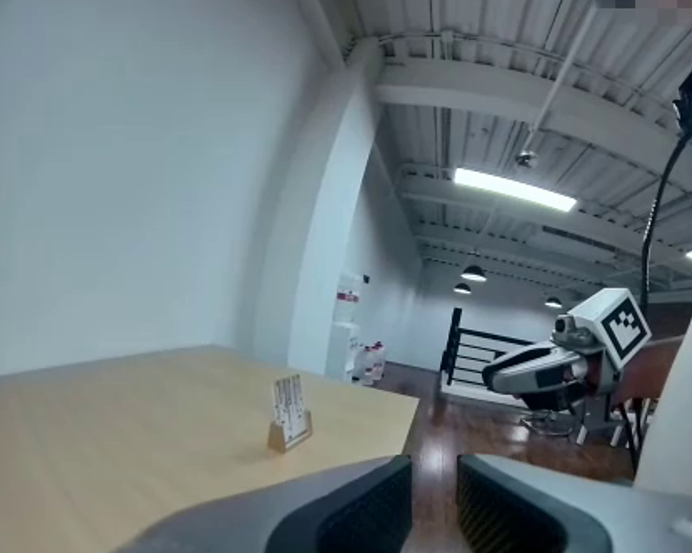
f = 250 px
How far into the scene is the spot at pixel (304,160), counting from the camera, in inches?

59.4 in.

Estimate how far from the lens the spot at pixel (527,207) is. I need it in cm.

254.9 cm.

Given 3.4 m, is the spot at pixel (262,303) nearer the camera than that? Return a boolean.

True

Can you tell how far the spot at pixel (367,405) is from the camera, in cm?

70.3 cm.

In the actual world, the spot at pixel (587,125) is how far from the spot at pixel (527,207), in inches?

64.4 in.

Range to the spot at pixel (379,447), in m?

0.465 m.

